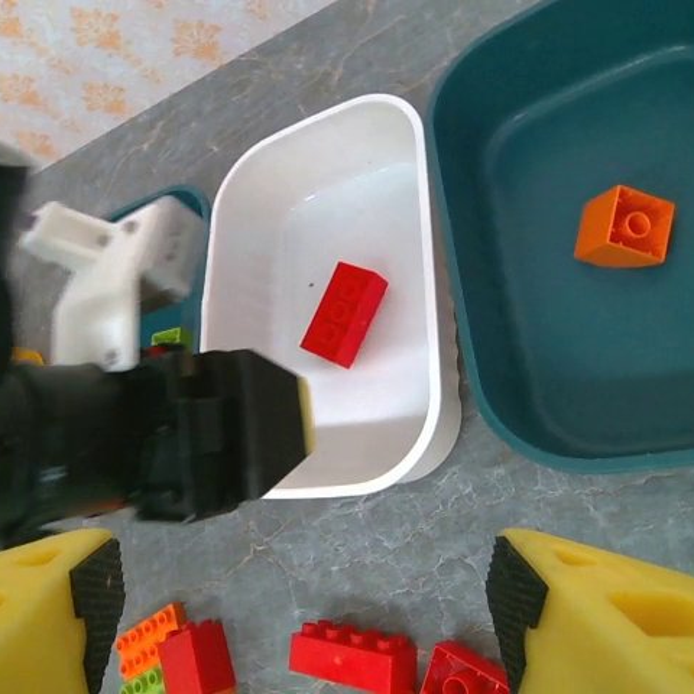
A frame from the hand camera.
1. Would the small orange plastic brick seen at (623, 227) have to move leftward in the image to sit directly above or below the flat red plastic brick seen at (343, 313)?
yes
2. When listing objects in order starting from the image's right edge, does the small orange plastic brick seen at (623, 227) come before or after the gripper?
before
